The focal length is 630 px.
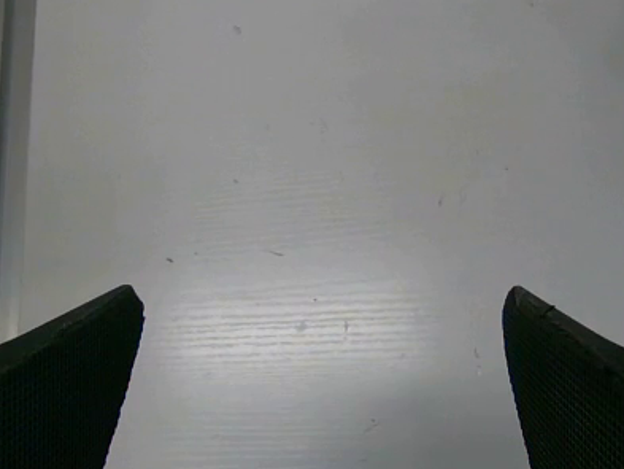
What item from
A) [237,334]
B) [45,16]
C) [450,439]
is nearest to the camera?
[450,439]

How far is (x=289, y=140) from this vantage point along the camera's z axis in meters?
0.440

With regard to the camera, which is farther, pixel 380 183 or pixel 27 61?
pixel 27 61

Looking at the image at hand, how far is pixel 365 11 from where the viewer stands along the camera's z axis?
1.496 feet

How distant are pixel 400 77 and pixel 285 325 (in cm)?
19.2

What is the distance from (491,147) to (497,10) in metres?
0.106

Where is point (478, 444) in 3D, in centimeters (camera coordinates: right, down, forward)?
(10.3, 12.9, 38.1)

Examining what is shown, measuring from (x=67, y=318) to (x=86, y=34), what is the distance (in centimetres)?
41.2

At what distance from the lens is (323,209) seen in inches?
16.78

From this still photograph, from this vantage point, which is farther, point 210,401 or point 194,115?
point 194,115

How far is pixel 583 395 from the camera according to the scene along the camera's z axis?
3.77 inches

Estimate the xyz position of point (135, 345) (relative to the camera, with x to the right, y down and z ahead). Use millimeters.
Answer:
(-41, 26, 148)

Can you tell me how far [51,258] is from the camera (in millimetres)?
439

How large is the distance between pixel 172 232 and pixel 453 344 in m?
0.203

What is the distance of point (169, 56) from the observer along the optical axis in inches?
18.31

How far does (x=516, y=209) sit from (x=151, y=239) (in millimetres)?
249

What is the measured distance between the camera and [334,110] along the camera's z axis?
0.441 meters

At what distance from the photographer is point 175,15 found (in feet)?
1.550

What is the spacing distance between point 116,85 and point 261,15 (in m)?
0.119

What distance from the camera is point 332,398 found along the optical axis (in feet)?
1.303

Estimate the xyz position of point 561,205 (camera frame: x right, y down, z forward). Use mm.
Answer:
(167, -19, 409)

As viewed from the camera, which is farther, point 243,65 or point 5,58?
point 5,58

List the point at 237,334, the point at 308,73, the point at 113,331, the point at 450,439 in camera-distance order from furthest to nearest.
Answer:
1. the point at 308,73
2. the point at 237,334
3. the point at 450,439
4. the point at 113,331
